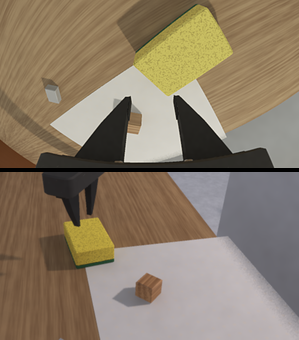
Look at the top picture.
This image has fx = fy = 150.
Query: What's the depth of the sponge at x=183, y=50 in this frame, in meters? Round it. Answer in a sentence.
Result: The sponge at x=183, y=50 has a depth from the camera of 0.15 m.
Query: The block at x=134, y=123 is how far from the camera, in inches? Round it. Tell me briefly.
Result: The block at x=134, y=123 sits 9 in from the camera.
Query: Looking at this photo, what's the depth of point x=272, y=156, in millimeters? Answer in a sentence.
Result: From the viewpoint of this photo, point x=272, y=156 is 393 mm away.
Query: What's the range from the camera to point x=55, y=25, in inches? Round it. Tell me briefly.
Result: The range from the camera to point x=55, y=25 is 6 in.
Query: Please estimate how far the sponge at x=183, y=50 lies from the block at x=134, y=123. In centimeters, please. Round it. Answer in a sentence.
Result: The actual distance between the sponge at x=183, y=50 and the block at x=134, y=123 is close to 15 cm.
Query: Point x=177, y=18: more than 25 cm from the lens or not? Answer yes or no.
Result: No.
